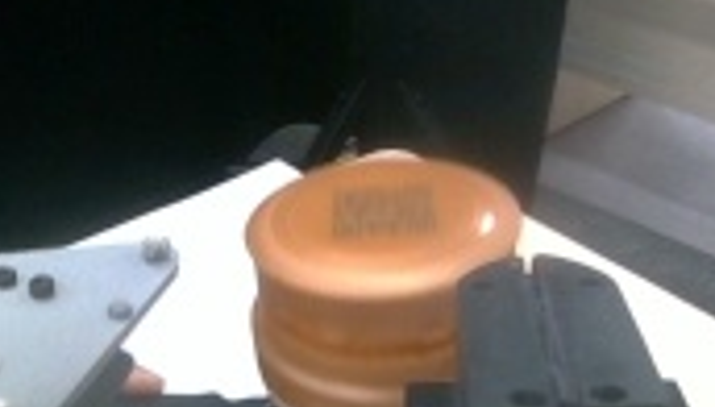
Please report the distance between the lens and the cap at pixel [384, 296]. About 11 centimeters.
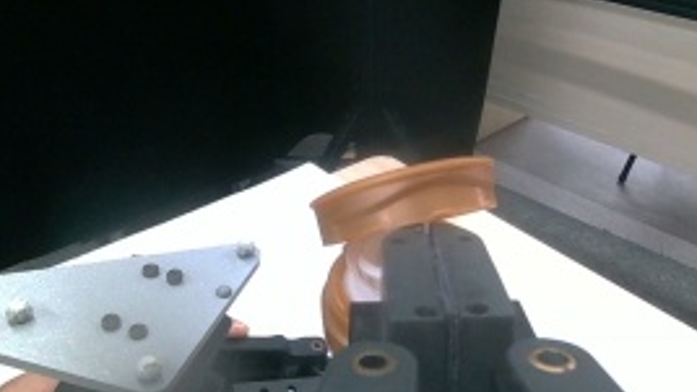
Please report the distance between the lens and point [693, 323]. About 127 centimeters.
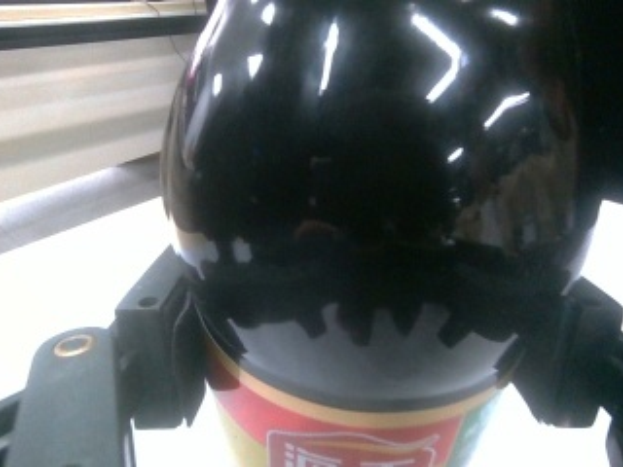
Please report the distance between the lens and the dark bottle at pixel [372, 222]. About 5 centimeters.
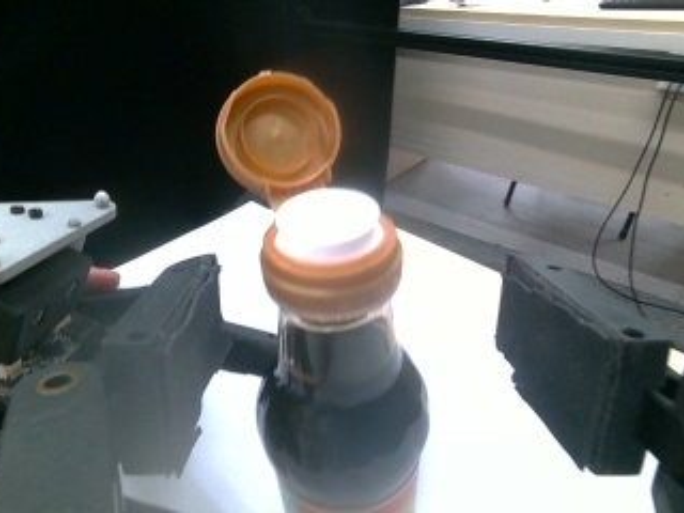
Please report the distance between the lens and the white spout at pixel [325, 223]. About 11 centimeters.
